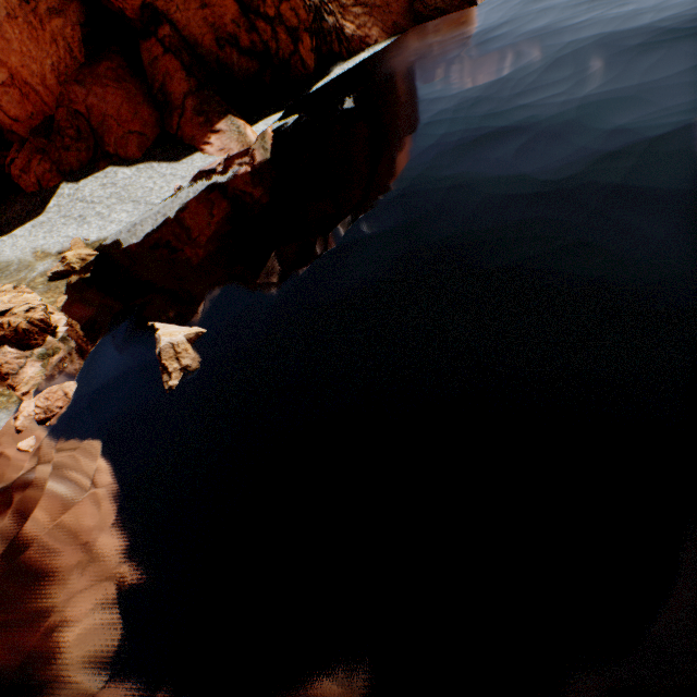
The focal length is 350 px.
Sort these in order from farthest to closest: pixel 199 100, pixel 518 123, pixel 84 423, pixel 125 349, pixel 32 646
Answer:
pixel 199 100
pixel 518 123
pixel 125 349
pixel 84 423
pixel 32 646

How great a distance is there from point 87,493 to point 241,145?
914 inches

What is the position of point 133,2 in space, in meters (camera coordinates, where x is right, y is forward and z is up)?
(-14.59, 23.64, 23.46)

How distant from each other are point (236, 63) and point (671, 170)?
3022 cm

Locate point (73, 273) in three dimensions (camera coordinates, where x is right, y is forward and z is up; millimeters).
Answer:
(-15572, 19734, 4224)

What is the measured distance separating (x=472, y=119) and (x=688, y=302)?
1285 cm

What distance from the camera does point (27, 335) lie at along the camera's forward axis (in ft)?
47.0

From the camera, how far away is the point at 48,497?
9836 mm

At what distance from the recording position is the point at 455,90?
18.6m

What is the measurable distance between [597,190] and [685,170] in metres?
2.15

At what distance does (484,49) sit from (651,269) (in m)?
20.9

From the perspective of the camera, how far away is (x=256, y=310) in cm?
1215

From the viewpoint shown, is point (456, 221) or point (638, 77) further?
point (638, 77)

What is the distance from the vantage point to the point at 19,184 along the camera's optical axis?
86.3 feet

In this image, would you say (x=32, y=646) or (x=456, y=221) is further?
(x=456, y=221)

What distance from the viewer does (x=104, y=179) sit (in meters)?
24.5

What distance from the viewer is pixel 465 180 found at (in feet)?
42.8

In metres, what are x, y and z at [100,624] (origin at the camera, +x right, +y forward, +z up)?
(-5.10, 7.17, -5.68)

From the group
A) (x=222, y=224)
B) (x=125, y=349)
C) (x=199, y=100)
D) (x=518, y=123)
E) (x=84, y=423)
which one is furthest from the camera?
(x=199, y=100)

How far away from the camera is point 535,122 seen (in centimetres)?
1402

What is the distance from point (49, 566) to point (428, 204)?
15.3m

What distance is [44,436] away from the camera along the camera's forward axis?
11.6m
